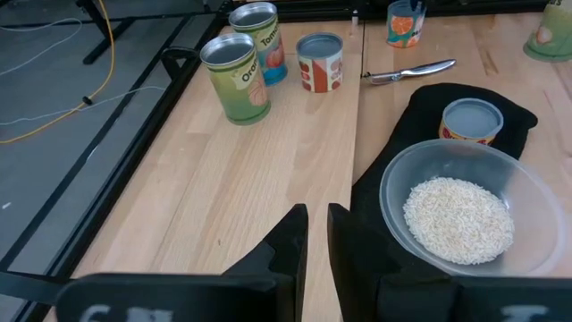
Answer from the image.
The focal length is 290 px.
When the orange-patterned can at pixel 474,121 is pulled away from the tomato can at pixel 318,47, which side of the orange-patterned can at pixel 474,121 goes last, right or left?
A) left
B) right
A
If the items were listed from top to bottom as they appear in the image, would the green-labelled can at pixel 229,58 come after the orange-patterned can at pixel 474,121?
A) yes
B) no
B
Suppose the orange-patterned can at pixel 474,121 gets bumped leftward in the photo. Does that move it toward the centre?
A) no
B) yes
B
